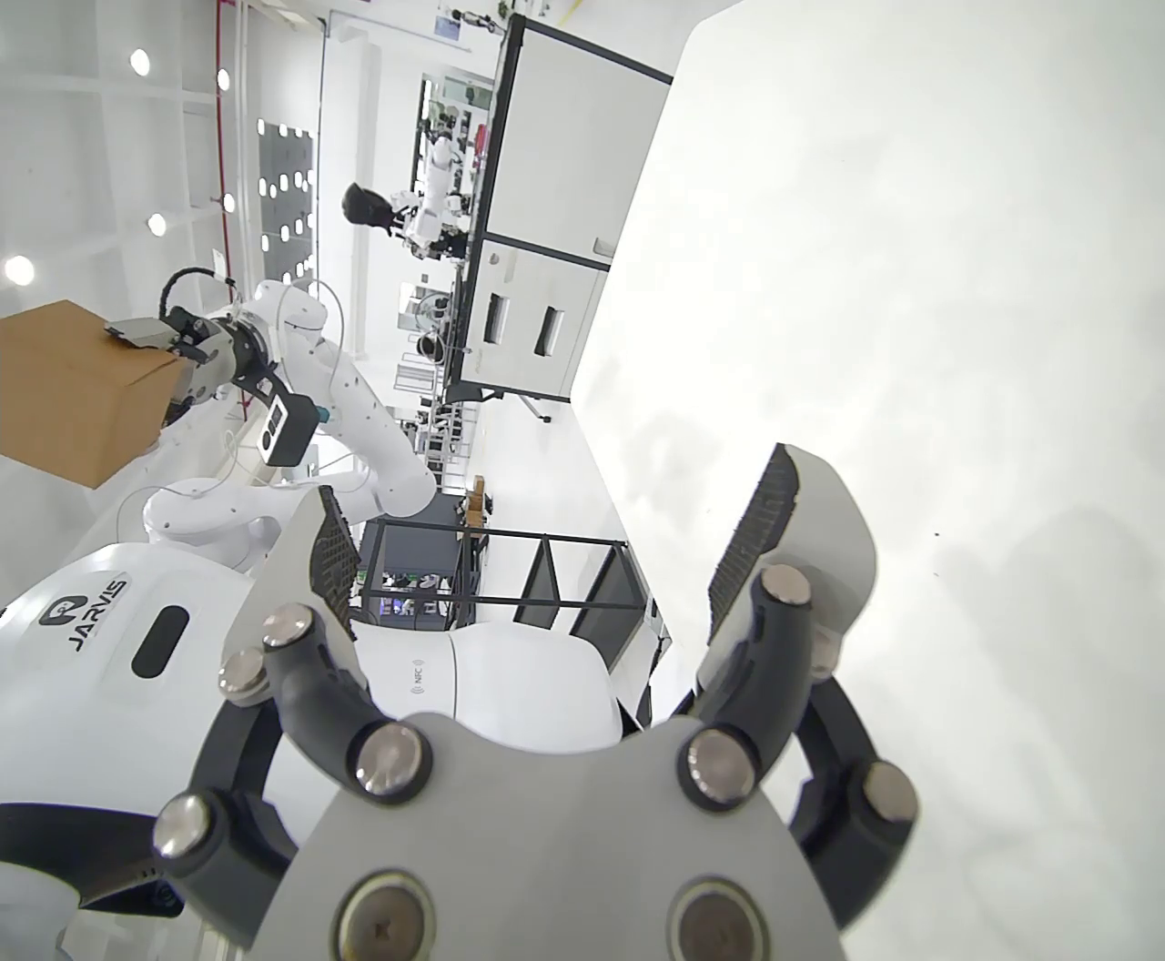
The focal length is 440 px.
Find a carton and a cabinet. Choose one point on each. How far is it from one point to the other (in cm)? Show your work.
Carton: at (81, 401), depth ≈ 24.9 cm
Cabinet: at (537, 299), depth ≈ 99.6 cm
Gap in the image plane ≈ 41.6 cm
Depth gap = 99.6 - 24.9 = 74.7 cm
Total distance = √(gap in the image plane² + depth gap²) = √(41.6² + 74.7²) = 85.5 cm
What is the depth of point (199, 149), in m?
4.87
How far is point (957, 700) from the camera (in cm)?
20.3
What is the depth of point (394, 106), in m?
5.43
